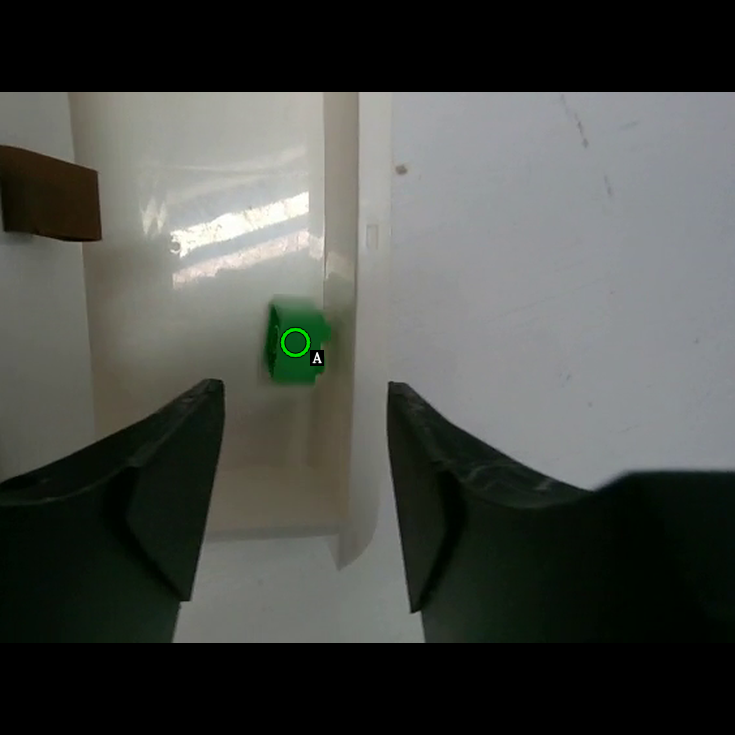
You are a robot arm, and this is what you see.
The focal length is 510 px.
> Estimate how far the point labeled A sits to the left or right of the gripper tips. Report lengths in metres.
Left 0.007 m
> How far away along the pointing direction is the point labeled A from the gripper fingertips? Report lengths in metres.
0.068 m
